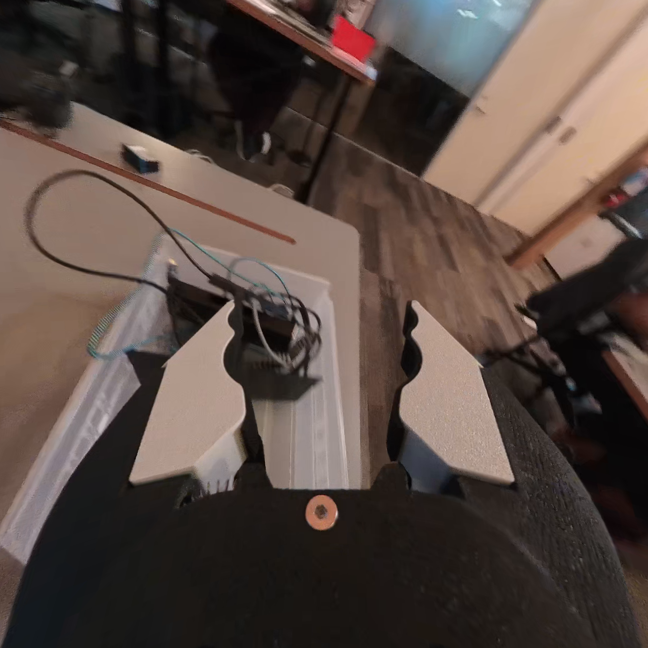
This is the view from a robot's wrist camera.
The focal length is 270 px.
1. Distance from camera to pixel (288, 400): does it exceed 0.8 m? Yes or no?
no
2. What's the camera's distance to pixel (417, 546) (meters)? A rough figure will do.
From where the picture was taken, pixel (417, 546) is about 0.05 m away.
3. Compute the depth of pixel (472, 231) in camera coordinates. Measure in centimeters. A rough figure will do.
The range from the camera to pixel (472, 231) is 332 cm.
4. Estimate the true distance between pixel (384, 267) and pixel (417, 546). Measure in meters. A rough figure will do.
Measured point to point, pixel (384, 267) and pixel (417, 546) are 2.08 m apart.
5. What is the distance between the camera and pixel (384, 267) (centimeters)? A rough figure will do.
Pixel (384, 267) sits 203 cm from the camera.
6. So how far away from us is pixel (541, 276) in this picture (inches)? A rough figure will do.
The range from the camera to pixel (541, 276) is 129 in.
